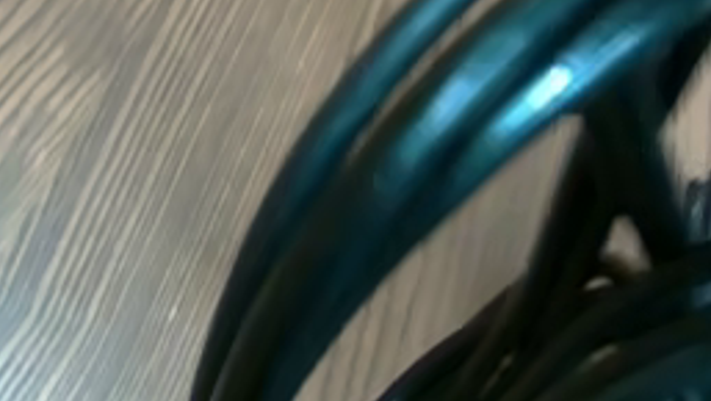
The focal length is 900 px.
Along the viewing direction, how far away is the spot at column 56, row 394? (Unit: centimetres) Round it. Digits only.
32
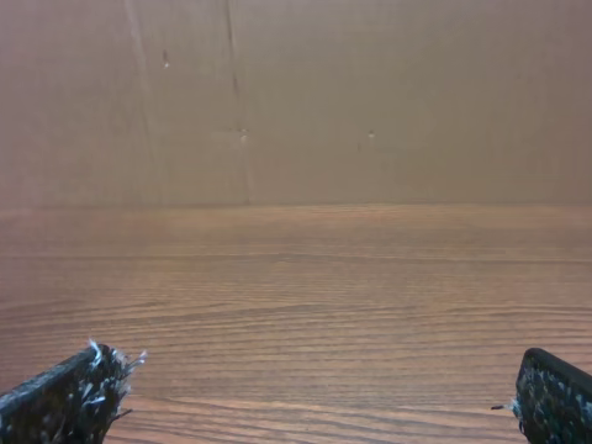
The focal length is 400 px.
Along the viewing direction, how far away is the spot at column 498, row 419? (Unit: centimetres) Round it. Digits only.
27
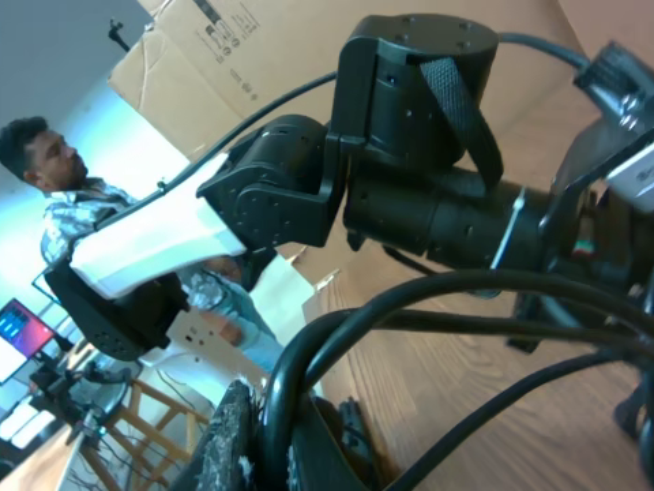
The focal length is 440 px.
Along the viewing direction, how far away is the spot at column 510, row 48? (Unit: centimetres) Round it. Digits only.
99
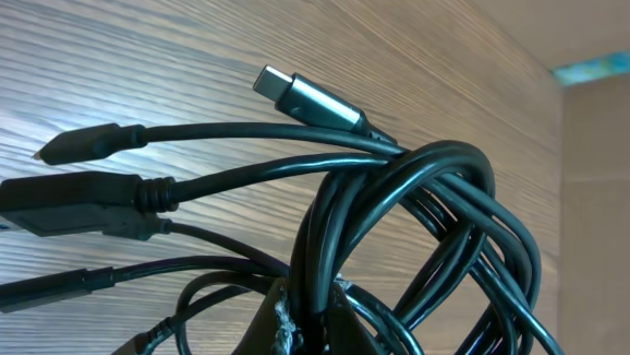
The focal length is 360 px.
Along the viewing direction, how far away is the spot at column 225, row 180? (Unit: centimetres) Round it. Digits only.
10
